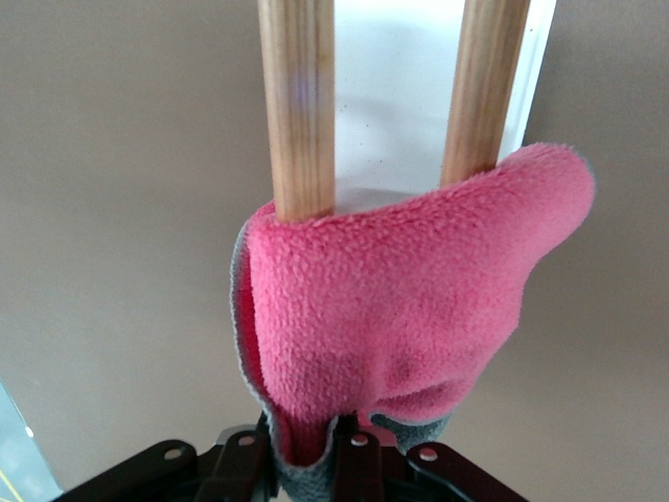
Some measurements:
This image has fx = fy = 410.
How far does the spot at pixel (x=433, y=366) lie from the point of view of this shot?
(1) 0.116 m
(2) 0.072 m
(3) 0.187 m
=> (1) 0.116 m
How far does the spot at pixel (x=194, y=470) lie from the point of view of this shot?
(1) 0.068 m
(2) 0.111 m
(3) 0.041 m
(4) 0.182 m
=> (2) 0.111 m
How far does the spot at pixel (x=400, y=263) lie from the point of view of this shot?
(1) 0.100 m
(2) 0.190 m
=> (1) 0.100 m
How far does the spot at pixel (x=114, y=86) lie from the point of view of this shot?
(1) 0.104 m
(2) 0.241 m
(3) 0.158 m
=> (2) 0.241 m
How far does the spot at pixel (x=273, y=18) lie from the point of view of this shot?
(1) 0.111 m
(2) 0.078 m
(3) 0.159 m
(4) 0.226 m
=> (2) 0.078 m
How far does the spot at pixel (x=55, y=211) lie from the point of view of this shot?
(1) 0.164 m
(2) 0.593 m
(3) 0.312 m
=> (3) 0.312 m
